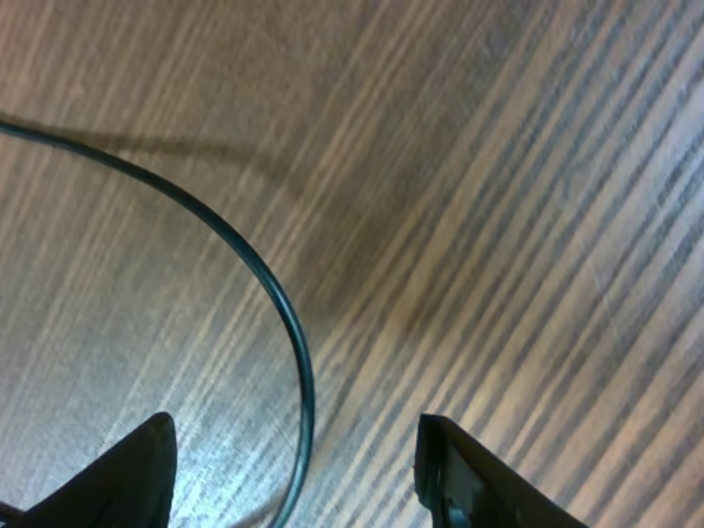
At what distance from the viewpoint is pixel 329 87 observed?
0.392 ft

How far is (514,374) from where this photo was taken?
0.121 meters

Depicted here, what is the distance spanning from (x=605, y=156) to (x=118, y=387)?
0.466 ft

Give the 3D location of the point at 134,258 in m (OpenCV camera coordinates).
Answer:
(-0.062, -0.001, 0.130)

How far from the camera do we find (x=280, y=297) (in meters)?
0.125

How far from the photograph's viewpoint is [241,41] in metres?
0.121

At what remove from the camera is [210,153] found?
12.5 cm

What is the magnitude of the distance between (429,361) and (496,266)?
2.9 centimetres

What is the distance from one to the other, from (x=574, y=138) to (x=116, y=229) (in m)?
0.121

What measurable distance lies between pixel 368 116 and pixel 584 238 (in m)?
0.058

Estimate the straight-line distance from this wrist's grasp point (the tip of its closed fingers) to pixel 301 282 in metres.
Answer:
0.043

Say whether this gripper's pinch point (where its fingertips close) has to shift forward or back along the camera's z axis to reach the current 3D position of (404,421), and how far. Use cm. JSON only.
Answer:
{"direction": "forward", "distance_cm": 3.1}

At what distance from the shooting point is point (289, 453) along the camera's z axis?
5.11 inches

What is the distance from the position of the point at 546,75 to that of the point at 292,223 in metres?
0.069

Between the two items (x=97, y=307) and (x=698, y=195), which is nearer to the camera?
(x=698, y=195)

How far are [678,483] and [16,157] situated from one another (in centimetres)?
19.5

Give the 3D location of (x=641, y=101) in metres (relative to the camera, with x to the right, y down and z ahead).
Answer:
(0.064, -0.036, 0.112)

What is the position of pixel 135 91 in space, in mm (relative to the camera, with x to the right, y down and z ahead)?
(-60, -48, 126)

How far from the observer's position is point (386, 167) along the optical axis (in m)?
0.120

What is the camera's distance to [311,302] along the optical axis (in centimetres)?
12.5

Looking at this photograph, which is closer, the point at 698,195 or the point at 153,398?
the point at 698,195

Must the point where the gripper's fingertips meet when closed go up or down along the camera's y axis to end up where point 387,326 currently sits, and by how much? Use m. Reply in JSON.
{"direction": "up", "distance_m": 0.019}

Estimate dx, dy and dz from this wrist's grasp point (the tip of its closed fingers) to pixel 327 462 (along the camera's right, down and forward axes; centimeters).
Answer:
(0.3, 1.9, 3.4)

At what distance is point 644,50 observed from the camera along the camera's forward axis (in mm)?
111
